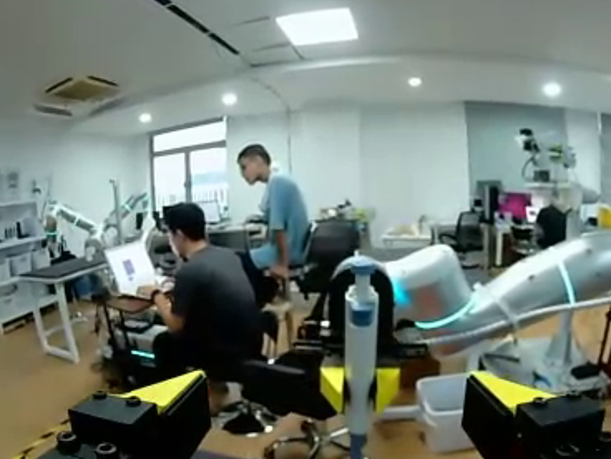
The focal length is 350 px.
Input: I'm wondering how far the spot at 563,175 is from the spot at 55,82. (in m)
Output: 4.43 m.
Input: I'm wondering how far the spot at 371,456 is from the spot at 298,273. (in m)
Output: 1.23 m.
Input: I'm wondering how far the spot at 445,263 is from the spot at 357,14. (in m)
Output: 2.66 m.
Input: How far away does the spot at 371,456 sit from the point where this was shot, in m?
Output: 1.42 m.
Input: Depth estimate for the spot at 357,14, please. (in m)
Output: 2.44 m.
